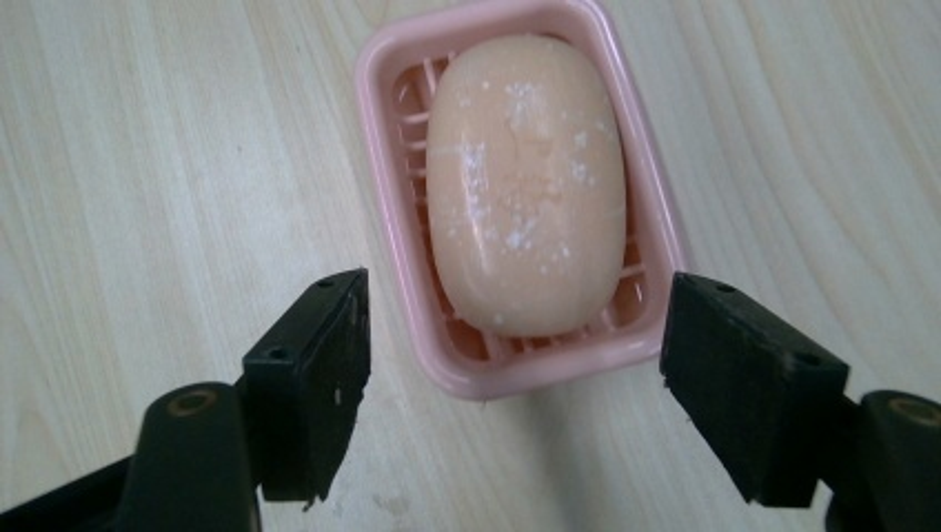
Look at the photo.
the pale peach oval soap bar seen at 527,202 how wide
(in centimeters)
~5.7 cm
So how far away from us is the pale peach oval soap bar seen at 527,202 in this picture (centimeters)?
~13.3 cm
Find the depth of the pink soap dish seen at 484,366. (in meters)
~0.139 m
